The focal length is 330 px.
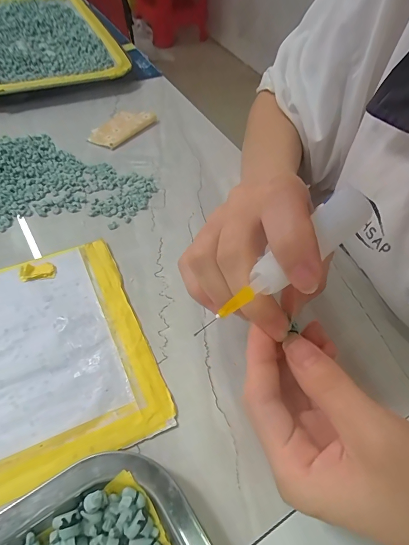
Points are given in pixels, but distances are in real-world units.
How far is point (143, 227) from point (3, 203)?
0.395 ft

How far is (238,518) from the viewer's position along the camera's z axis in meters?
0.171

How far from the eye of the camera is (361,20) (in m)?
0.249

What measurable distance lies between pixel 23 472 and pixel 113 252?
15.9cm

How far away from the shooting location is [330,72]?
276mm

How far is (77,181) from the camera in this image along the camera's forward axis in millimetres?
312

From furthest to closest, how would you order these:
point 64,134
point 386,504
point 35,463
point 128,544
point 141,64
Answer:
point 141,64 > point 64,134 > point 35,463 > point 128,544 > point 386,504

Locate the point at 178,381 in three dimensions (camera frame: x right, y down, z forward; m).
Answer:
(-0.017, 0.072, 0.212)

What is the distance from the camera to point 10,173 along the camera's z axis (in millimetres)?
302

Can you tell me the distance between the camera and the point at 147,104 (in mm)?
410

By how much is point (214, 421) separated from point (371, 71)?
26.7 centimetres

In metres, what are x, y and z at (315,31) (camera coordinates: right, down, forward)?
(0.094, -0.206, 0.304)

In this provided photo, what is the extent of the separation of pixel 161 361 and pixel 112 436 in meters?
0.054

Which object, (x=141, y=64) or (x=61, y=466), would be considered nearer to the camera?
(x=61, y=466)

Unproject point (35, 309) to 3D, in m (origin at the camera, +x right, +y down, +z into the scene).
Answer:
(-0.117, 0.026, 0.225)

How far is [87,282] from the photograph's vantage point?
0.800 ft

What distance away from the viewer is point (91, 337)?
219mm

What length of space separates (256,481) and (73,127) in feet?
1.236

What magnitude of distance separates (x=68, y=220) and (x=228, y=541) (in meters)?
0.254

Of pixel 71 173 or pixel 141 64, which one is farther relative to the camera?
pixel 141 64

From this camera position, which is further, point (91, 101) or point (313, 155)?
point (91, 101)

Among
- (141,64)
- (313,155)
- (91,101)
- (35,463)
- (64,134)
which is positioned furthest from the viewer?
(141,64)

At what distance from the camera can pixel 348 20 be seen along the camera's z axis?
0.831ft
